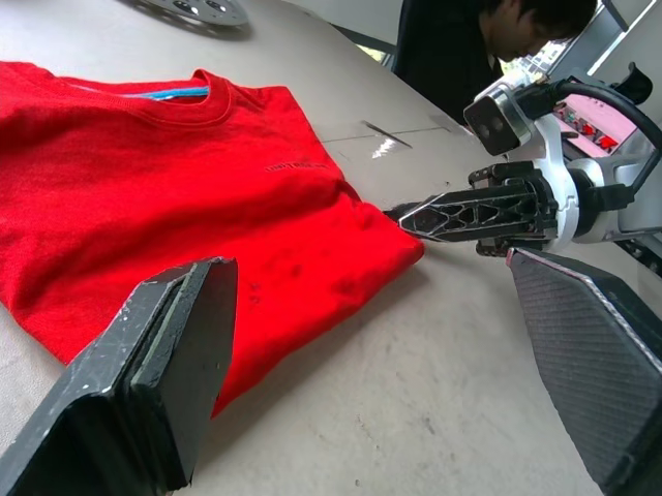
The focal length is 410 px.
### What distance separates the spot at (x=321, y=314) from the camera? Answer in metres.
0.189

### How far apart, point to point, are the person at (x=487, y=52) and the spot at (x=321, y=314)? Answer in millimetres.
927

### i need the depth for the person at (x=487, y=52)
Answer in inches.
35.6

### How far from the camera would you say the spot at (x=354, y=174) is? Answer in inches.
13.3

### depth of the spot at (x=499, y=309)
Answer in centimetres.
28.6

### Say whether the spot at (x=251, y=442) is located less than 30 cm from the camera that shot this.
yes

